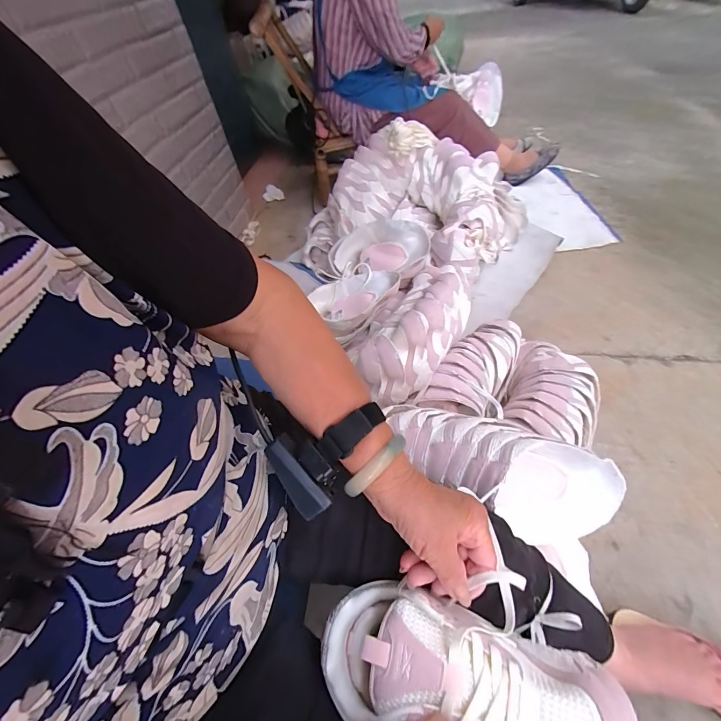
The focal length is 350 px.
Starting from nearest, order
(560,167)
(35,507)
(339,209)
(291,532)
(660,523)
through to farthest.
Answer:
(35,507) → (291,532) → (660,523) → (339,209) → (560,167)

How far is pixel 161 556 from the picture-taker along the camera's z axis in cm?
19.8

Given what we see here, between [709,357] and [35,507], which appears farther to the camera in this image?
[709,357]

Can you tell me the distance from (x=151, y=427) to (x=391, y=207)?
1.04 meters

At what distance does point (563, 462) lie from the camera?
1.556ft

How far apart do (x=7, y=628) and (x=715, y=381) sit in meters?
1.17

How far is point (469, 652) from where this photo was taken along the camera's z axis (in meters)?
0.27

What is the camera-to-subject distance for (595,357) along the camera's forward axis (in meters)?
0.89

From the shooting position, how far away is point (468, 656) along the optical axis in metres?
0.27

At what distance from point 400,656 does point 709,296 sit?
1213mm

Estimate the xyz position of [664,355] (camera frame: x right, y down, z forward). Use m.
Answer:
(0.742, -0.011, 0.862)

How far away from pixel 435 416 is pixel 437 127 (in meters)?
1.17

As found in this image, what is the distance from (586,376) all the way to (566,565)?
1.132ft

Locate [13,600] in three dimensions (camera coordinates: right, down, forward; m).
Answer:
(-0.148, 0.102, 0.151)

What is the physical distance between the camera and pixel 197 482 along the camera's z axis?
217mm

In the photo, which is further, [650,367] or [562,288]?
[562,288]

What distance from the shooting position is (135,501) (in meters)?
0.18

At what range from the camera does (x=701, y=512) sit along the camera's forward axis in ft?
2.14

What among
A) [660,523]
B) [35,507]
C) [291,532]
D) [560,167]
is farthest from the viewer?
[560,167]

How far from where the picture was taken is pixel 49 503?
15.7 cm

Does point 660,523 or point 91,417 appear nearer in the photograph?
point 91,417

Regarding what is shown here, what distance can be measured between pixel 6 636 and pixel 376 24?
1.43 m

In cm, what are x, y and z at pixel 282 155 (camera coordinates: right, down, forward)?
(-37.6, -99.1, 171.1)
